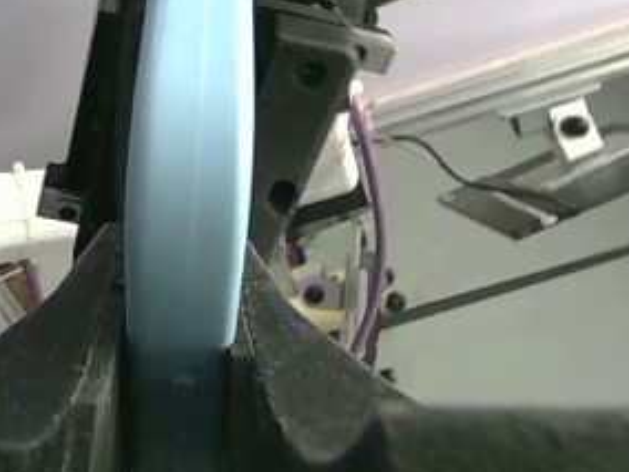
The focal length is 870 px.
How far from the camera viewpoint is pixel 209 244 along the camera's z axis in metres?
0.098

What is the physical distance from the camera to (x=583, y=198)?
0.766 meters

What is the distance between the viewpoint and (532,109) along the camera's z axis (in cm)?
87.9

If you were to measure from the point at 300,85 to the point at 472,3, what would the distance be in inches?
25.10

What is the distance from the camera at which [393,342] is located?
3.237m

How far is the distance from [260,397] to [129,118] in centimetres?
14.9

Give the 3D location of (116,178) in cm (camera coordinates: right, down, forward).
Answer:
(-5.4, -1.6, 23.2)

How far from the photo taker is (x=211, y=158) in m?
0.097

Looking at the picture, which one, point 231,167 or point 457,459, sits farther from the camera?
point 231,167

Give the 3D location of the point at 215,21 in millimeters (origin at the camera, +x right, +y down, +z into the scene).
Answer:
(-12, -26, 101)

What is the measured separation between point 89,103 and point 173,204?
0.161m

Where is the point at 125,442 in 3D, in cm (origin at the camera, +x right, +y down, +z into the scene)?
(-2.1, 2.3, 9.9)

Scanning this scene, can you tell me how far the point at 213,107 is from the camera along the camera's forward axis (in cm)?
9.7

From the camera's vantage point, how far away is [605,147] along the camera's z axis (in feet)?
2.879

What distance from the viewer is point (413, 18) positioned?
2.648 feet

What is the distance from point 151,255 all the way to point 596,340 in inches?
124.84

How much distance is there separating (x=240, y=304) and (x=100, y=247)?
31 mm

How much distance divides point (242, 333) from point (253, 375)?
12mm

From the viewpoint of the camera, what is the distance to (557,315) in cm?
318.4
